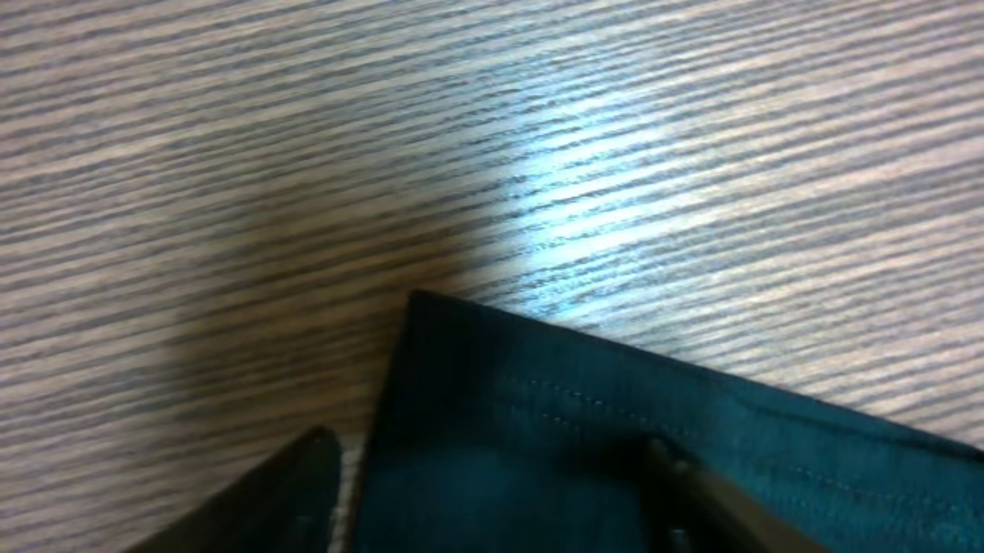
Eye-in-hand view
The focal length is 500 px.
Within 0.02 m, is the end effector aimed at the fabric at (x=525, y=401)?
Yes.
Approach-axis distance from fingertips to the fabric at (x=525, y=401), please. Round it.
Approximately 2 cm.
